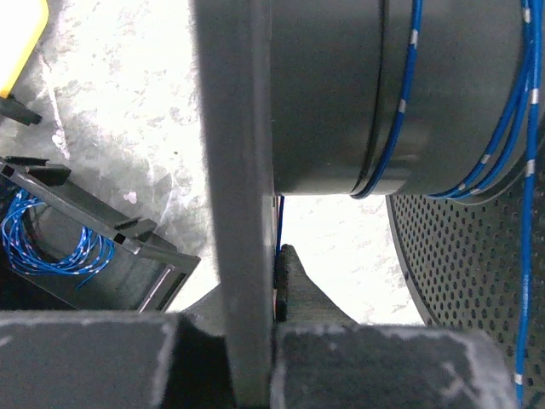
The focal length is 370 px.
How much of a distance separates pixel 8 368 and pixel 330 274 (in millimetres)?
337

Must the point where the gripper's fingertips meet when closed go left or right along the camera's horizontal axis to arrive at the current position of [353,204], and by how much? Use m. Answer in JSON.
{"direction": "right", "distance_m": 0.076}

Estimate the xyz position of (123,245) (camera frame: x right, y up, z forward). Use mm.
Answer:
(-107, -30, 270)

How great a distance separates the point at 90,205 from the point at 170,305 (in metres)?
0.117

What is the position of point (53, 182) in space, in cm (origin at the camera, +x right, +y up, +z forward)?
(-18.1, 1.8, 31.2)

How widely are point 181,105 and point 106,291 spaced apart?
0.616ft

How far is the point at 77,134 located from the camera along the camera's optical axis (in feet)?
1.120

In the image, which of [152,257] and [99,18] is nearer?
[152,257]

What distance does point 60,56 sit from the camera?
33.5cm

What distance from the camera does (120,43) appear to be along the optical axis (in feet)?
1.099

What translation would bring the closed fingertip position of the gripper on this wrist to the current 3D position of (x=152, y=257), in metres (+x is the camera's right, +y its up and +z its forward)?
(-0.093, -0.022, 0.135)

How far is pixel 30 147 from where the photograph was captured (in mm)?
342

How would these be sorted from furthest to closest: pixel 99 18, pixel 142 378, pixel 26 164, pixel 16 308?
pixel 99 18, pixel 16 308, pixel 26 164, pixel 142 378

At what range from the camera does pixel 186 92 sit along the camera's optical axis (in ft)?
1.113

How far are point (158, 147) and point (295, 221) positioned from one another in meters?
0.144

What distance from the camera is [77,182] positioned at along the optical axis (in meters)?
0.345

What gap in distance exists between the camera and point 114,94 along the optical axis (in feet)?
1.111

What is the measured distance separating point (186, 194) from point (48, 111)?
0.143 meters

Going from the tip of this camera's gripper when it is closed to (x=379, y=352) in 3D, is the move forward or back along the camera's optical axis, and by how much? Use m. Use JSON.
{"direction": "back", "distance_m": 0.118}

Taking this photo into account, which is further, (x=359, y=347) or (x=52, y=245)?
(x=52, y=245)

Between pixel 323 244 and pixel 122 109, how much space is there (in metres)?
0.224

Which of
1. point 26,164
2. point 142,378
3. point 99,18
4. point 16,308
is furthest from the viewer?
point 99,18

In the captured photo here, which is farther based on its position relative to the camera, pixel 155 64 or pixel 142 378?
pixel 155 64

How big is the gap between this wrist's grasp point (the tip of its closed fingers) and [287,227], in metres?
0.202

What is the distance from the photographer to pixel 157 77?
33.8 centimetres

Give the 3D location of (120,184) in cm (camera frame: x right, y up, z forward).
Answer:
(-13.9, 1.8, 34.6)

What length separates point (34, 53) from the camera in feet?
1.099
